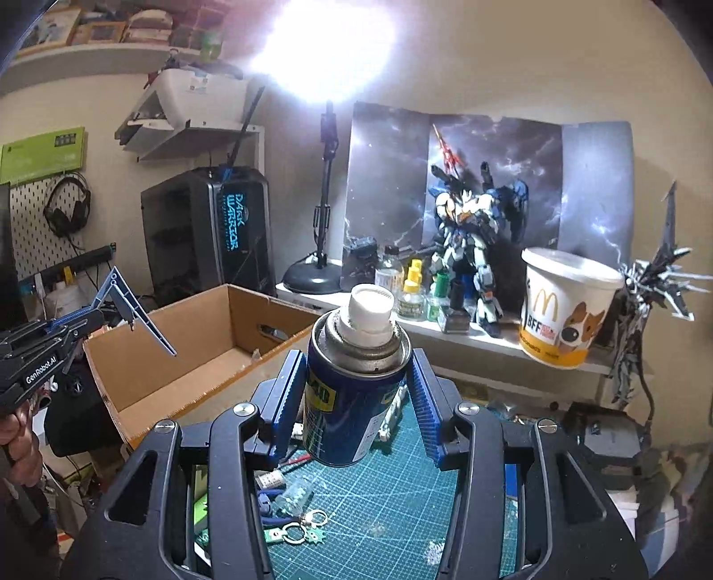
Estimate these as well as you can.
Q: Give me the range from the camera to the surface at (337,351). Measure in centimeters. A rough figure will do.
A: I'd say 10 cm.
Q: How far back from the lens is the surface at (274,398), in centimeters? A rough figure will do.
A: 8 cm from the camera.
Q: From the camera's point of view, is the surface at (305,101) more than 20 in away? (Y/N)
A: Y
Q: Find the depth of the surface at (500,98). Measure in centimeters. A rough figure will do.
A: Somewhere near 40 cm.
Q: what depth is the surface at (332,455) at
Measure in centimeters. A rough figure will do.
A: Estimated at 12 cm.
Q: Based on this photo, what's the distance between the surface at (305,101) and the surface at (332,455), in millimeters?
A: Roughly 758 mm.
